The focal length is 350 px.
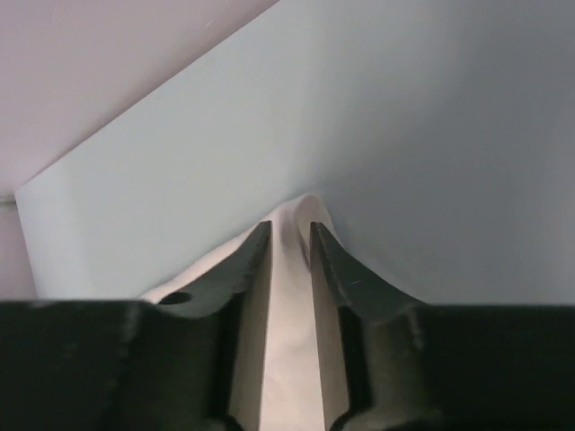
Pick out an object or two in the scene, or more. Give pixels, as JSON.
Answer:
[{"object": "white cloth", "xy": [301, 205]}]

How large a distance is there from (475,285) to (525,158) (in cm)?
5.8

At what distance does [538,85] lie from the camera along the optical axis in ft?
0.44

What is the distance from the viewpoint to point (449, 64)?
0.505 ft

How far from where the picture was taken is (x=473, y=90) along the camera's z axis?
0.487 feet

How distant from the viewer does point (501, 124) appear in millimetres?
143

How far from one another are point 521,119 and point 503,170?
0.02 meters

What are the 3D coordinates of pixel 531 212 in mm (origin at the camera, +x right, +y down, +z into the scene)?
(95, -3, 138)

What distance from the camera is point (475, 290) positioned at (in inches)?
6.05

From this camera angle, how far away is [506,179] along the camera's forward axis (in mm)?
143

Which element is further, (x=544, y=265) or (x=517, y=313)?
(x=544, y=265)

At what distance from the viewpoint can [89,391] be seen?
0.04m

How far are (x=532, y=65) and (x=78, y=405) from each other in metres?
0.17

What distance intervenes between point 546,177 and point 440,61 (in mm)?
68

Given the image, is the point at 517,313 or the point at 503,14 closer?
the point at 517,313

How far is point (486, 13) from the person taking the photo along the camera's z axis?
143 millimetres

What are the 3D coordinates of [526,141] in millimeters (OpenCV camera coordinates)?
(93, -32, 138)
